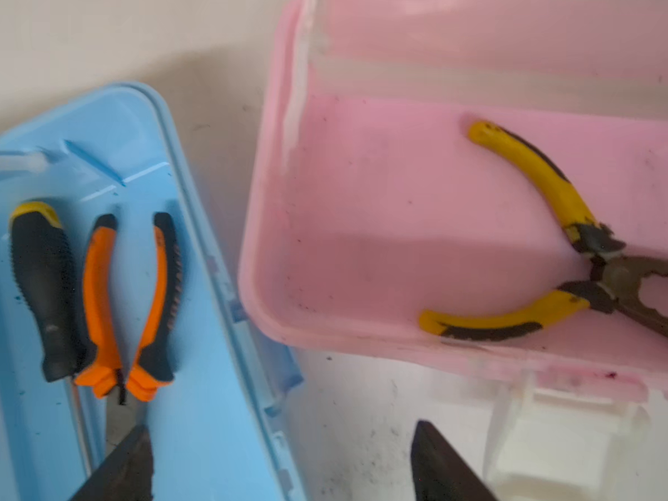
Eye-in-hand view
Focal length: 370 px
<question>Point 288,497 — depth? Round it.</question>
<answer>0.16 meters</answer>
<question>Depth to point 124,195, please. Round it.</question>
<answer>0.22 meters</answer>
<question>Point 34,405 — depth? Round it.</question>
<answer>0.20 meters</answer>
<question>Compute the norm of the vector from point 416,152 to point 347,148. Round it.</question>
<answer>0.04 meters</answer>
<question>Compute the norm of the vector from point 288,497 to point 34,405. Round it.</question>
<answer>0.16 meters</answer>
